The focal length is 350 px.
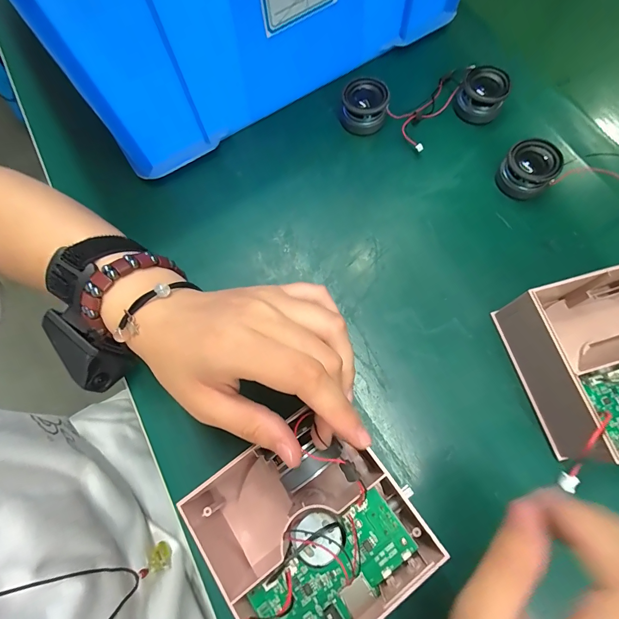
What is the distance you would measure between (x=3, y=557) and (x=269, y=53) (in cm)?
36.5

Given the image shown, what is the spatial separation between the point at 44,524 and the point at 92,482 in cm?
5.2

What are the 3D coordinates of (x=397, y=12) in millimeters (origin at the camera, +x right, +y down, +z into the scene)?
(75, -253, 299)

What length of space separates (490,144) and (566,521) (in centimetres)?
28.4

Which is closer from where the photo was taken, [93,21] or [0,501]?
[0,501]

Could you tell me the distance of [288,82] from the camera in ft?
1.006

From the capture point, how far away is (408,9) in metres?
0.302

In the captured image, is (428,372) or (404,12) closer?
(428,372)

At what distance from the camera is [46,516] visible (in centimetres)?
21.2

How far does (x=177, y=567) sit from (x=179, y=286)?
0.767 ft

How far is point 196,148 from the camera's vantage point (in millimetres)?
297

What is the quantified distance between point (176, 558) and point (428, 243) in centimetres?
32.6

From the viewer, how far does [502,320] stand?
9.92 inches

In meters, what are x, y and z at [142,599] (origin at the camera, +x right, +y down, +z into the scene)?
(-0.112, 0.195, 0.236)

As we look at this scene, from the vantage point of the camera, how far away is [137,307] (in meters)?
0.194

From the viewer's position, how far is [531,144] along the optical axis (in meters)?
0.266

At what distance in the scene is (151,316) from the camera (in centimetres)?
19.2

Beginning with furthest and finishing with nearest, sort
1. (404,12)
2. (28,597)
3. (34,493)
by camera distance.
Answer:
(404,12) > (34,493) > (28,597)

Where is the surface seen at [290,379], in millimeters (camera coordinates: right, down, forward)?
(-8, 29, 147)

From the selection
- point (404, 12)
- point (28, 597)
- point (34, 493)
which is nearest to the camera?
point (28, 597)

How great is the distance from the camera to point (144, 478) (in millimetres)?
337

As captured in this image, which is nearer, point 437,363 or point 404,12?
point 437,363

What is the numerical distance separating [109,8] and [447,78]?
0.875 feet
